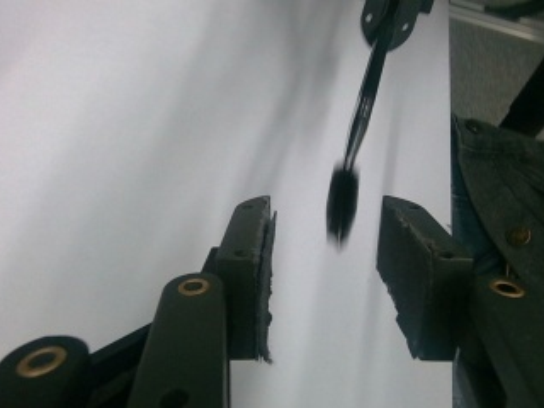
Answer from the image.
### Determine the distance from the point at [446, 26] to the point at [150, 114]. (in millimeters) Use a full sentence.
The 3D distance between the point at [446, 26] and the point at [150, 114] comes to 213 mm.

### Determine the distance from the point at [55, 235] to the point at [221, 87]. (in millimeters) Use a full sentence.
The 3D distance between the point at [55, 235] and the point at [221, 87] comes to 118 mm.

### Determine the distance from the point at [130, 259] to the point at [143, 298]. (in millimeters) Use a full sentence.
The 3D distance between the point at [130, 259] and the point at [143, 298] comes to 20 mm.

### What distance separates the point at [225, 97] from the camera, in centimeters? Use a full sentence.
The depth of the point at [225, 97] is 21.7 cm.

